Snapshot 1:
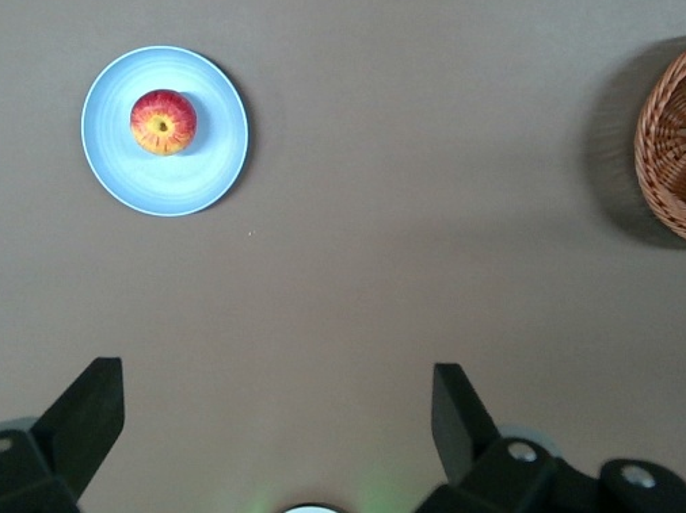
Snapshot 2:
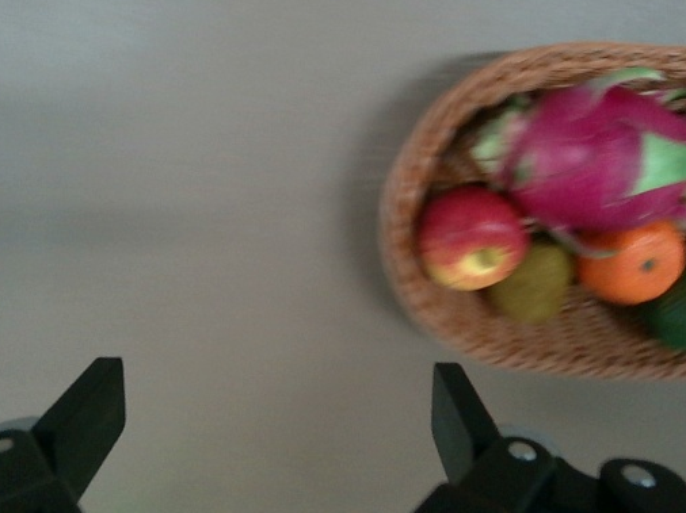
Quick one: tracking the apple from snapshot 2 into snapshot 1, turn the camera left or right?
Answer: left
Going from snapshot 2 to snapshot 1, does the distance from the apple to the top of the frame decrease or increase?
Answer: decrease
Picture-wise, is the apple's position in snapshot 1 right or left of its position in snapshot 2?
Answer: left
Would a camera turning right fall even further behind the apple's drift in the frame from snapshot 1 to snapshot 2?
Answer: no
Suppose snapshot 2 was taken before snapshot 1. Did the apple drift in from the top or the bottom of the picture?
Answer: the bottom
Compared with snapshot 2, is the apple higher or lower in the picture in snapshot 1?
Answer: higher
